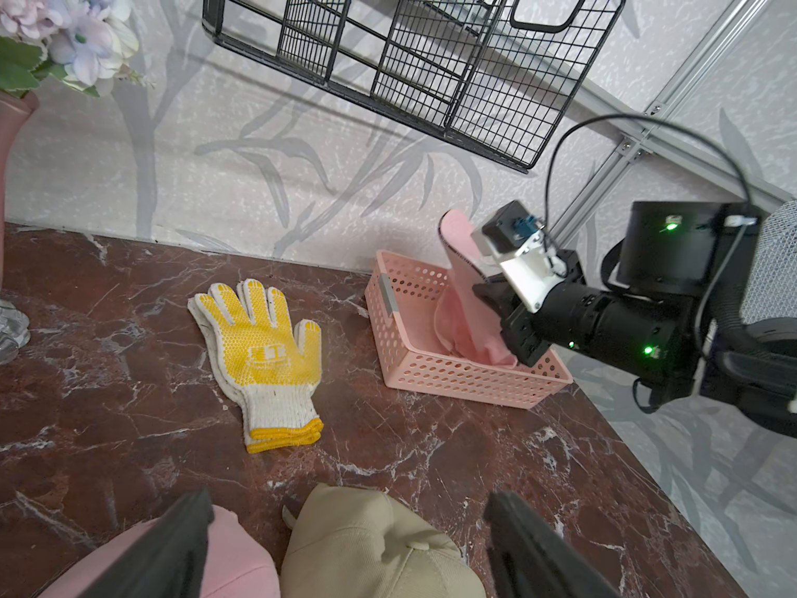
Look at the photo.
Input: Which horizontal direction must the yellow work glove itself travel to be centred in the picture?
Output: right
Input: does moving the yellow work glove to the tan cap located at x=372, y=569 mean bringing it closer to the camera or farther from the camera?
Output: closer
Input: To line up sideways with the tan cap located at x=372, y=569, should the gripper move to the left or to the right?
Output: right
Input: In the image, does the yellow work glove appear up or down from the tan cap located at x=372, y=569?
Output: up
